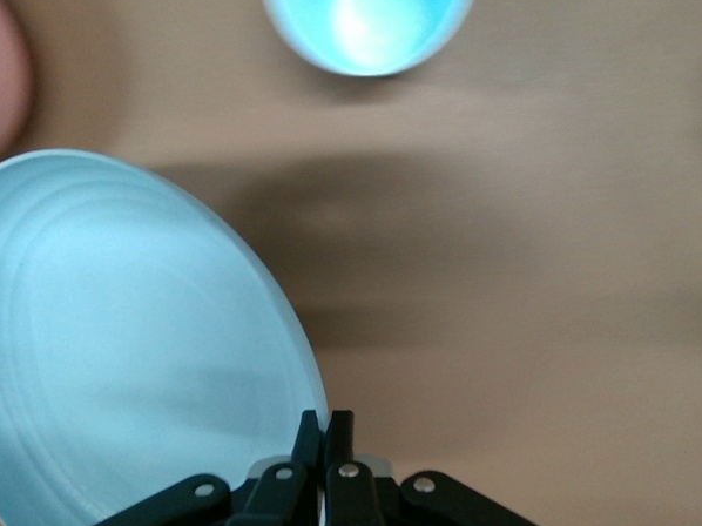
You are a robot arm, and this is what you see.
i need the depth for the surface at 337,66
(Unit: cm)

19.4 centimetres.

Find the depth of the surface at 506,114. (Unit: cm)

24.9 centimetres.

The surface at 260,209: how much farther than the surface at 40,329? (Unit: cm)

8.6 centimetres.

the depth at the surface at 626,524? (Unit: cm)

30.3 centimetres.

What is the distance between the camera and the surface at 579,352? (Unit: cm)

27.7 centimetres.

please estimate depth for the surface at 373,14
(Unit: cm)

23.9 centimetres.

